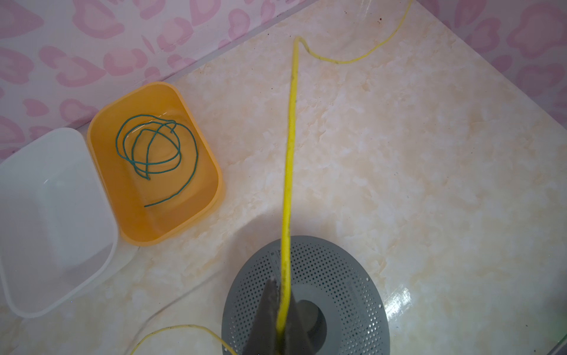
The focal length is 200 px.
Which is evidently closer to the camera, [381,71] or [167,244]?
[167,244]

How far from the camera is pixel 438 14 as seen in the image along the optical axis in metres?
0.486

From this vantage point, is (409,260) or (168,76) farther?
(168,76)

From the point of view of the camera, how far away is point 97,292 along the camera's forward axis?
12.65 inches

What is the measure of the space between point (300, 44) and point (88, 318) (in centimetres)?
60.9

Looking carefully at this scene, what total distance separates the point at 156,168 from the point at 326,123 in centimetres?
33.0

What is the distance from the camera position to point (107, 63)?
0.371 metres

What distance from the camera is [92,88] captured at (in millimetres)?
388

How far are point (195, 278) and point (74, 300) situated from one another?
0.197 metres

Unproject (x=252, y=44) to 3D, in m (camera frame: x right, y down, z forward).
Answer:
(-0.053, -0.279, 0.447)

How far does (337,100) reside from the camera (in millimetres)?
398

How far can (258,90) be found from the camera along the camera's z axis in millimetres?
413

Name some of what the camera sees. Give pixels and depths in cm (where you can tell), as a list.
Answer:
- white bin (61,215): 35.6 cm
- yellow cable (290,147)
- orange bin (219,184): 29.1 cm
- green cable (157,147)
- grey perforated spool (337,277): 25.1 cm

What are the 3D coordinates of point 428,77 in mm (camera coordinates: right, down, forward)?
(311, -190, 404)

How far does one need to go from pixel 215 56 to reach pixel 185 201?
1.009 ft

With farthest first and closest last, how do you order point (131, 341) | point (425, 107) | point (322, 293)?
point (425, 107) → point (131, 341) → point (322, 293)

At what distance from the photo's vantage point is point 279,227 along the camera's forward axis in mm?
336

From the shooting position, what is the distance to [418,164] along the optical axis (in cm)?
35.5
